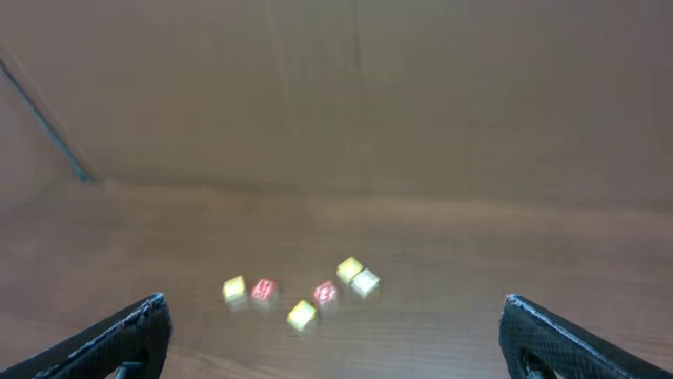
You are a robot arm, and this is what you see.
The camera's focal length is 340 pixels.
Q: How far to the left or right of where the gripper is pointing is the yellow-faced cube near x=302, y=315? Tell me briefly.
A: Close to 4.6 cm left.
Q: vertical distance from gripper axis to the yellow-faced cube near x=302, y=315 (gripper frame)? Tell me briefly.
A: Around 29.5 cm down, I think.
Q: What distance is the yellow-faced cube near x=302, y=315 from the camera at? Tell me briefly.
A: 48.5 cm, roughly.
